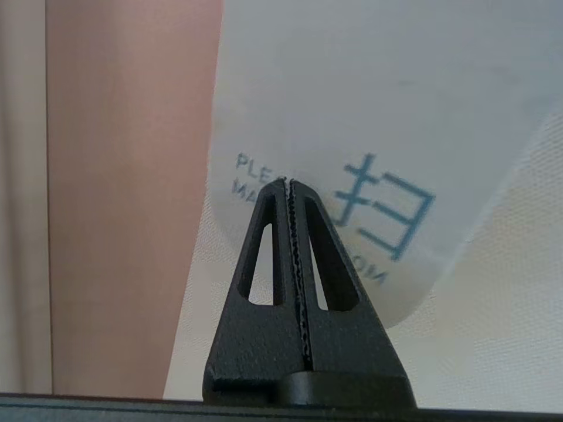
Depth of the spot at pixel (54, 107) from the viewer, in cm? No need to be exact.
Roughly 42 cm from the viewpoint.
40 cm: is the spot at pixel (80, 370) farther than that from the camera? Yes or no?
yes
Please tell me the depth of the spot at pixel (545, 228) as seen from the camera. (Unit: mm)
About 118 mm.
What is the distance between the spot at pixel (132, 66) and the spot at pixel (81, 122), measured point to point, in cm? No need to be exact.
~11 cm
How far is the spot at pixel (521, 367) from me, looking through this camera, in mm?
Approximately 132 mm.
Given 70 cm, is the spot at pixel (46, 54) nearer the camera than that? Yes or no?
yes
